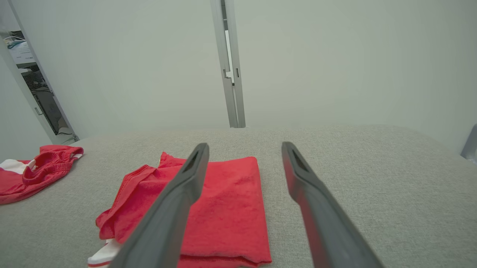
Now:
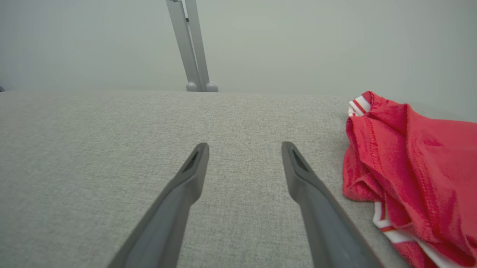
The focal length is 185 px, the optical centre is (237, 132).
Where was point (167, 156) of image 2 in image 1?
[257, 149]
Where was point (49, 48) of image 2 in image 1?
[132, 108]
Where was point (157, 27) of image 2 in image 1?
[214, 93]
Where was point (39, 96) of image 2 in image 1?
[158, 132]
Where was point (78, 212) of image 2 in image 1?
hidden
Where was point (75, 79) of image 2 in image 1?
[145, 129]
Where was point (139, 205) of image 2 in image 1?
hidden
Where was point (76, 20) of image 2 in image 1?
[159, 90]
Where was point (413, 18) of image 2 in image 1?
[381, 77]
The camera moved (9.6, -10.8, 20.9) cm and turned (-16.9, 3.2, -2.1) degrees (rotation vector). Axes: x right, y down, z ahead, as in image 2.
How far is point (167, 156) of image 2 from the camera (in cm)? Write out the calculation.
Same point in image 1: (257, 149)
Lens distortion: small
Without the rotation = (257, 149) rotated by (16.9, -3.2, 2.1) degrees = (247, 94)
Disparity in x = 247 - 167 = 80 px
Pixels from centre = 247 - 237 = 10 px
Depth = (focal length × move right - pixels from centre × move ahead) / disparity = (185 × 9.6 - 10 × 20.9) / 80 = (1776 - 209) / 80 = 1567 / 80 = 19.6 cm
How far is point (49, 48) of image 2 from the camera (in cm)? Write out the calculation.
Same point in image 1: (132, 108)
Lens distortion: too large to triangulate
Estimated depth ≈ 63.0 cm
